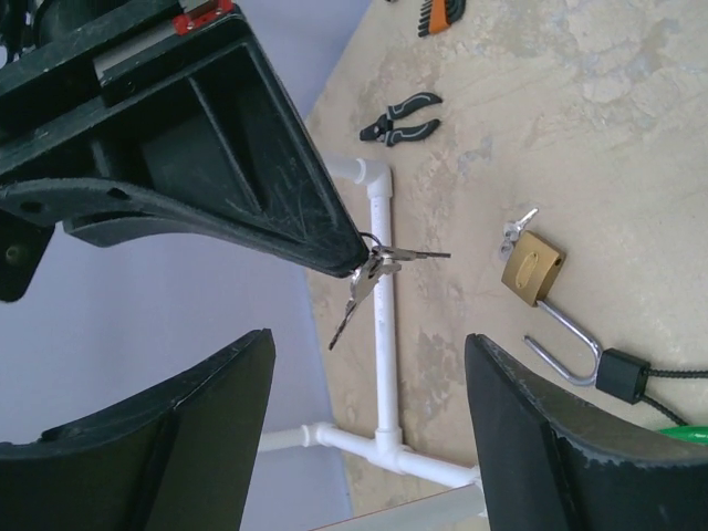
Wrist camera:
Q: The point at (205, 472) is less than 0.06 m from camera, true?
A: nope
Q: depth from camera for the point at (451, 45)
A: ~0.546 m
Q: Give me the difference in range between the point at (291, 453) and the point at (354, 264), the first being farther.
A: ~0.585 m
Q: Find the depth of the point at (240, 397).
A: ~0.110 m
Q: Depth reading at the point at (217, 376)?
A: ~0.107 m
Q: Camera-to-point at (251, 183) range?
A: ~0.158 m
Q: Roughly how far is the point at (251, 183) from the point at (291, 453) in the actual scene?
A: ~0.658 m
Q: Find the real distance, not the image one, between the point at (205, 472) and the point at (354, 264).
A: ~0.076 m
